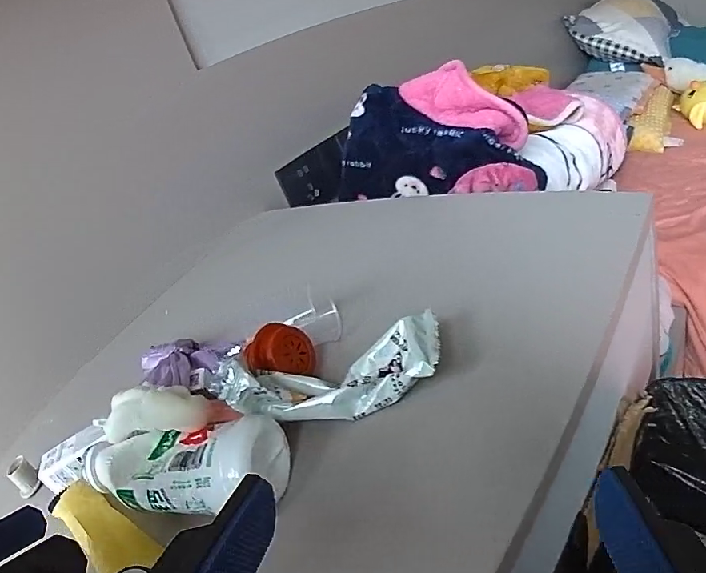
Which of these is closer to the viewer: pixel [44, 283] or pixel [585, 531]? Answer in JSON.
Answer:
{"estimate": "pixel [585, 531]"}
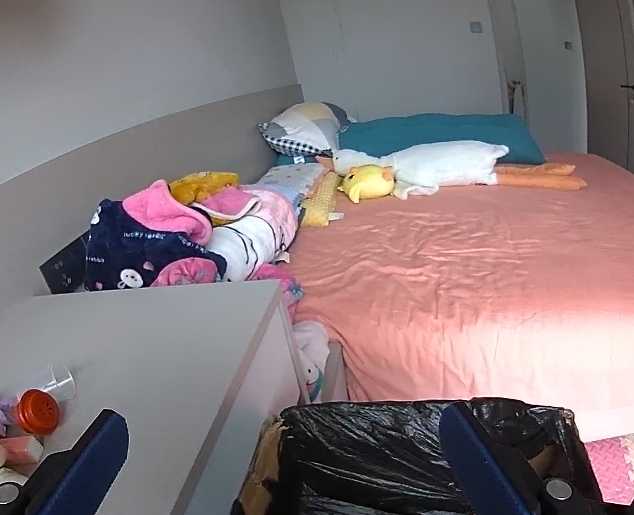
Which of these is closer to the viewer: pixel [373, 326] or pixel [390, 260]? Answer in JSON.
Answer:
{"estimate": "pixel [373, 326]"}
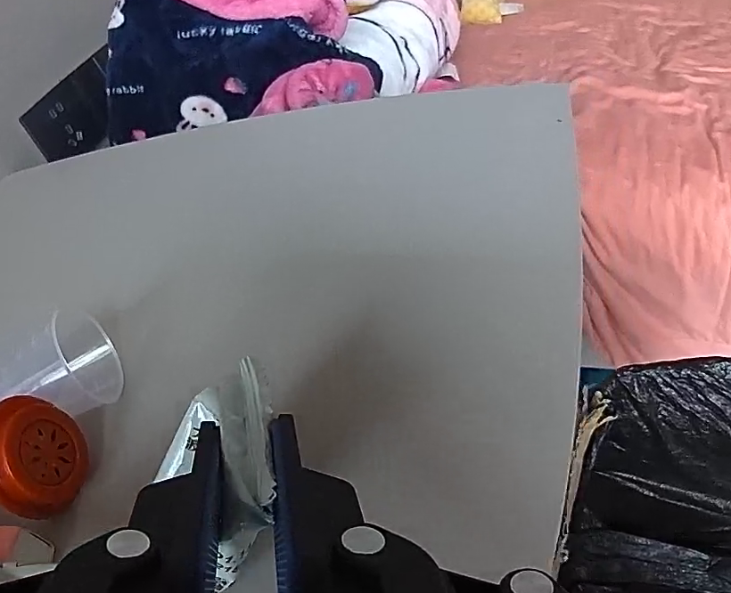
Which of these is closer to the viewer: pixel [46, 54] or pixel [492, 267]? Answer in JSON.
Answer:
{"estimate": "pixel [492, 267]"}
